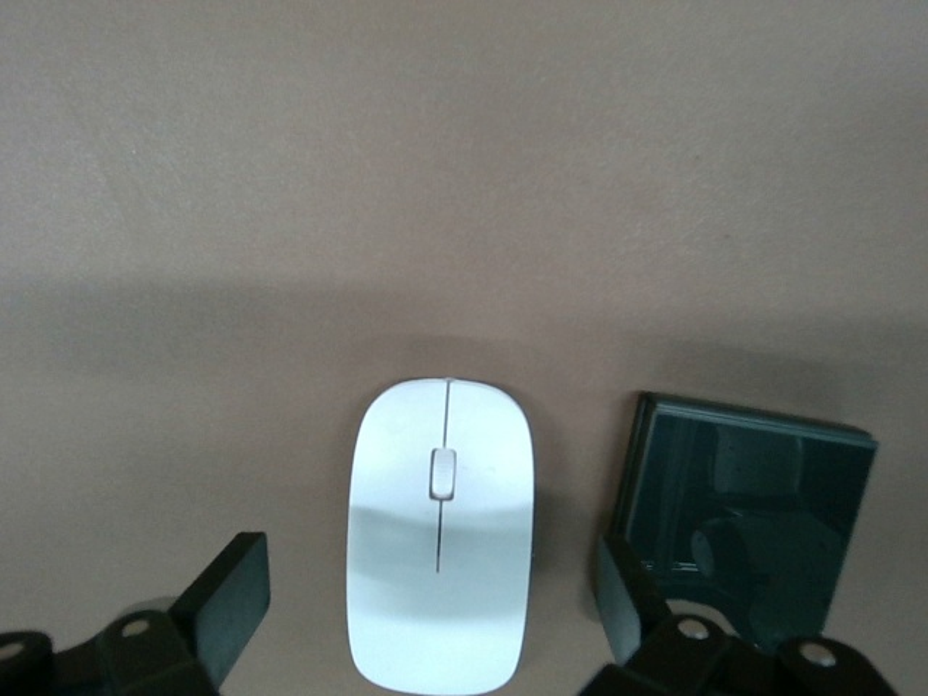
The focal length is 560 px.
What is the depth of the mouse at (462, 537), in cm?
16.8
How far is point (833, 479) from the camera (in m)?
0.170
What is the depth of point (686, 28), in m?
0.166
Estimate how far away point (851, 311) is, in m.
0.178
